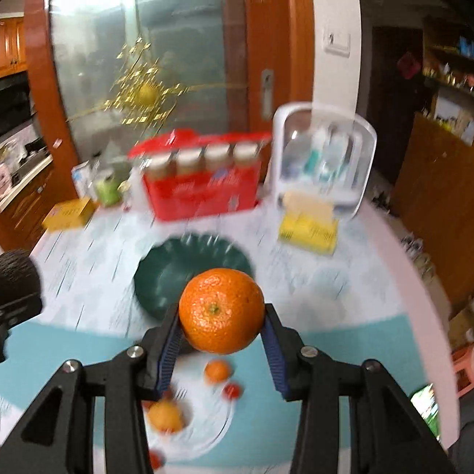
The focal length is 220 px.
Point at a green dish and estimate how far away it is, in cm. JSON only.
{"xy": [162, 275], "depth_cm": 45.8}
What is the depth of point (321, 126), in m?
0.478
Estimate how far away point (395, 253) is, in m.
0.464
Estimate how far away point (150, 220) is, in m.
0.605
